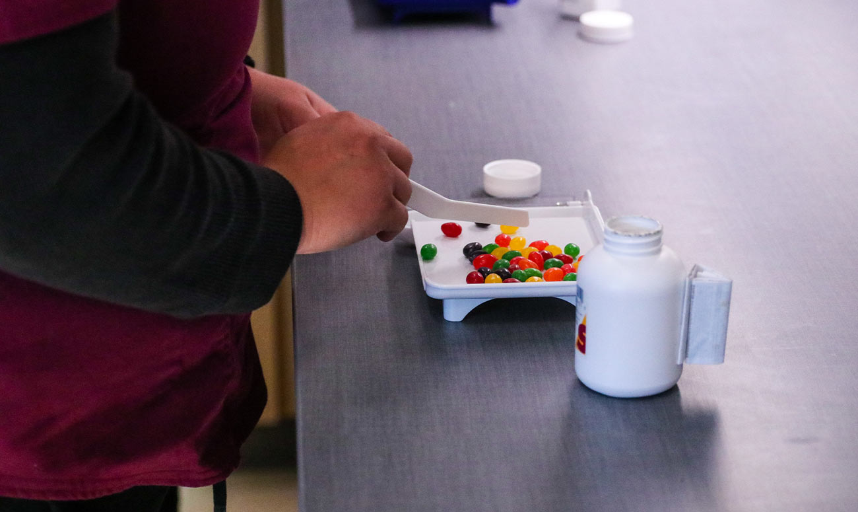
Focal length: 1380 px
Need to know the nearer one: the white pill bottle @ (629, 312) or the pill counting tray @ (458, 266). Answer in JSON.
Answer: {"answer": "white pill bottle"}
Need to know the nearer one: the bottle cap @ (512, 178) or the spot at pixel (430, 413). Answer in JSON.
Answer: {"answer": "spot at pixel (430, 413)"}
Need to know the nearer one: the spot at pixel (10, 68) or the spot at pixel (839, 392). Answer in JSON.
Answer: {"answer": "spot at pixel (10, 68)"}
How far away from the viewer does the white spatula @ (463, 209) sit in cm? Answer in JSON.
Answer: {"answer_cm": 100.5}
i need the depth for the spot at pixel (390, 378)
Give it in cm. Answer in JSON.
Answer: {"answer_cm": 89.0}
